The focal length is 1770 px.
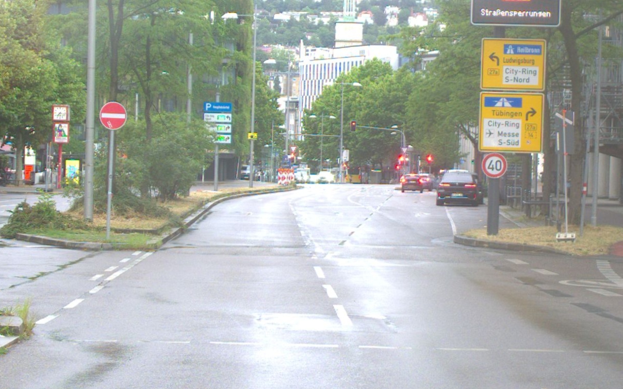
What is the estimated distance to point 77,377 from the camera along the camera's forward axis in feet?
44.2

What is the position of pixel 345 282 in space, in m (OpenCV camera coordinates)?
(0.51, 1.32, 26.53)

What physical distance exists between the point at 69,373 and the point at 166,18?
43608mm

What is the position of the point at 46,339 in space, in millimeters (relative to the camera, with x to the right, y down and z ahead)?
(-2464, 1343, 16405)

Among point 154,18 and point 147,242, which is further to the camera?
point 154,18

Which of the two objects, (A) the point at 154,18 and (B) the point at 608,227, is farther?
(A) the point at 154,18

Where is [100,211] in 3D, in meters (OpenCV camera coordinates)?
(-5.72, 0.46, 47.88)

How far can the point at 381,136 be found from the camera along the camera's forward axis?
42144mm

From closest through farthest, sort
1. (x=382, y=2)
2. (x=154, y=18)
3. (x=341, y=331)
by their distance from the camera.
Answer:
(x=341, y=331), (x=382, y=2), (x=154, y=18)

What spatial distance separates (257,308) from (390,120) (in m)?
21.6

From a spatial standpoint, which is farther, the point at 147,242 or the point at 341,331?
the point at 147,242

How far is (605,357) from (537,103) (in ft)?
87.2

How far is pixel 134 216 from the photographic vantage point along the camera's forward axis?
4566cm

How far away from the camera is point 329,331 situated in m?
17.9

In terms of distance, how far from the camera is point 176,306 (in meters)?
21.0

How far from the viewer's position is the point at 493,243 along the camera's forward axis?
3969 centimetres

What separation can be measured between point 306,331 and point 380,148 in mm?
24589

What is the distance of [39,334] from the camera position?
54.6 ft

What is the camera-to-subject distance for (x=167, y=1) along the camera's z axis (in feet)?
185

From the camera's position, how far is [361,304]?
21.7 metres

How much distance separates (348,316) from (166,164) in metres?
36.1

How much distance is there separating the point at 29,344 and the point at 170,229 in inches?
1055

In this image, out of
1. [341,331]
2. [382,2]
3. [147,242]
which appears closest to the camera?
[341,331]
